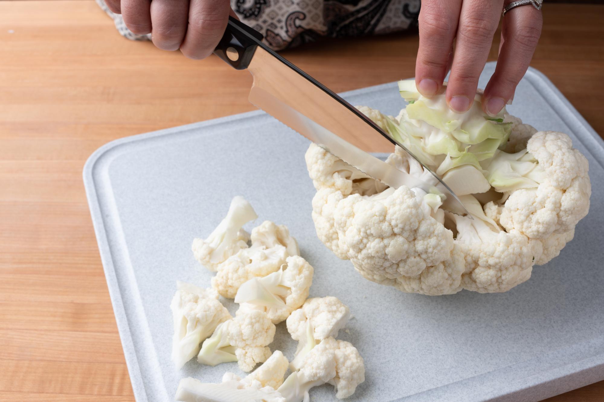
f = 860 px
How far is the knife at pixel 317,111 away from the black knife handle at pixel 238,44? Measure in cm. 5.9
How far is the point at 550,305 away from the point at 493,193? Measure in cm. 7.7
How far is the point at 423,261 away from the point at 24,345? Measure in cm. 24.4
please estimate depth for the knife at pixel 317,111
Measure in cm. 48.9
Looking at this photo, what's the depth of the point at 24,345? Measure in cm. 51.4
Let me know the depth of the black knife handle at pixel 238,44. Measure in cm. 47.1
